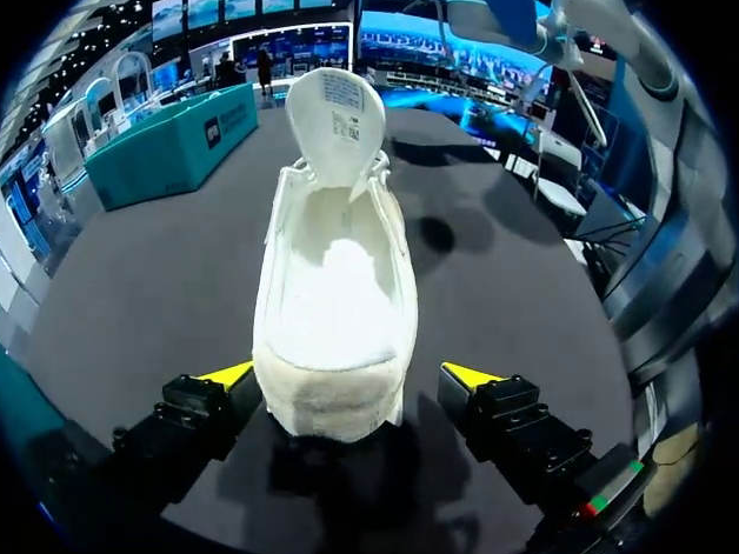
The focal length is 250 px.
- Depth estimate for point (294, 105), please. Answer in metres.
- 0.125 metres.
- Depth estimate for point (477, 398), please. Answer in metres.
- 0.074 metres.
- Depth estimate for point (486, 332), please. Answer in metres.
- 0.203 metres.
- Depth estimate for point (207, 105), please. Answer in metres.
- 0.291 metres.
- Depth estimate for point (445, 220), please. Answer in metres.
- 0.301 metres.
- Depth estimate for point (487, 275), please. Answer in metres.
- 0.246 metres.
